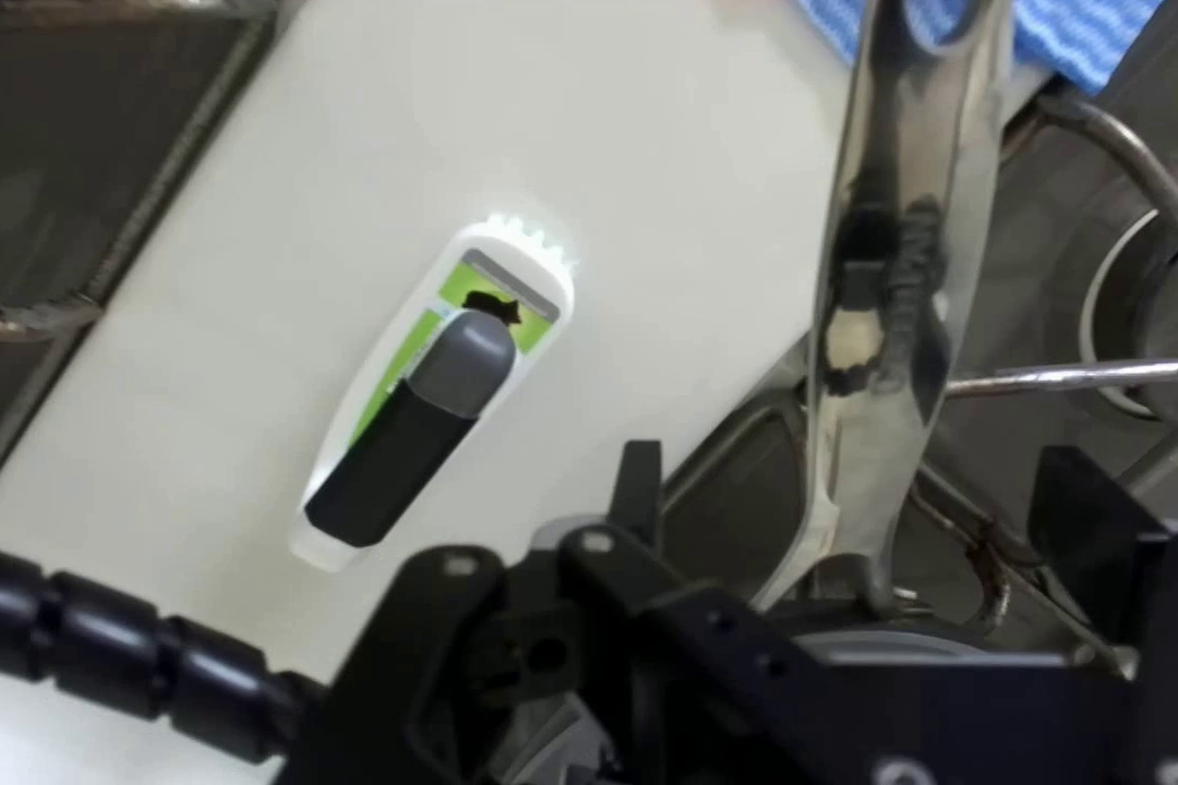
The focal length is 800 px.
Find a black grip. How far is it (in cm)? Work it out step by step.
Position in the image: (410, 437)
Endpoints: (355, 443), (419, 492)
Span in pixels = sqrt((419 - 355)**2 + (492 - 443)**2) = 81 px
Physical span ~ 2.0 cm
Depth = focal length * physical span / span in pixels = 800 * 2.0 / 81 = 19.8 cm
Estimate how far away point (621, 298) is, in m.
0.251
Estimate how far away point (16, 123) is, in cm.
21.6
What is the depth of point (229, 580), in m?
0.282
